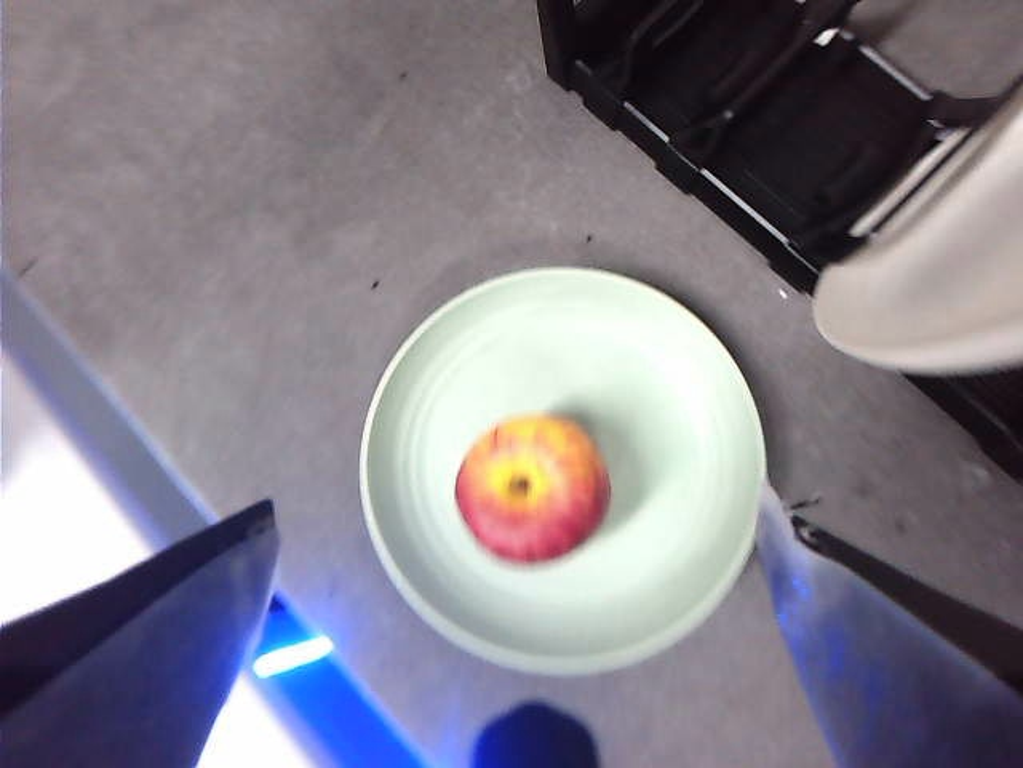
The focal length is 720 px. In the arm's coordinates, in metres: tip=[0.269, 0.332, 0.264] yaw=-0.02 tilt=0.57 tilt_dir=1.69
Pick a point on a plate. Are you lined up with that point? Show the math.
Plate: pixel (672, 400)
Spot straight below the gripper: (556, 524)
Gap right in the image ≈ 0.058 m
Gap up in the image ≈ 0.063 m
Image right, in the arm's axes = (cos(yaw), sin(yaw)) = (cos(-0.02), sin(-0.02)) = (1.000, -0.020)
Image up, in the arm's axes = (-sin(yaw), cos(yaw)) = (0.020, 1.000)
Move = gap right × image right + gap up × image up = 0.058 × (1.000, -0.020) + 0.063 × (0.020, 1.000) = (0.059, 0.062) m
Goal = tip + move = (0.269, 0.332) + (0.059, 0.062) = (0.328, 0.394) m
Length of the move = √(0.059² + 0.062²) = 0.086 m
Lined up (within 0.02 m)? 0.086 ≥ 0.02, so no
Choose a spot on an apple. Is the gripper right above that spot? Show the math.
Apple: pixel (534, 490)
Spot straight below the gripper: (556, 524)
Gap right in the image ≈ -0.009 m
Gap up in the image ≈ 0.015 m
Image right, in the arm's axes = (cos(yaw), sin(yaw)) = (cos(-0.02), sin(-0.02)) = (1.000, -0.020)
Image up, in the arm's axes = (-sin(yaw), cos(yaw)) = (0.020, 1.000)
Move = gap right × image right + gap up × image up = -0.009 × (1.000, -0.020) + 0.015 × (0.020, 1.000) = (-0.009, 0.015) m
Goal = tip + move = (0.269, 0.332) + (-0.009, 0.015) = (0.260, 0.347) m
Length of the move = √((-0.009)² + 0.015²) = 0.017 m
Lined up (within 0.02 m)? 0.017 < 0.02, so yes
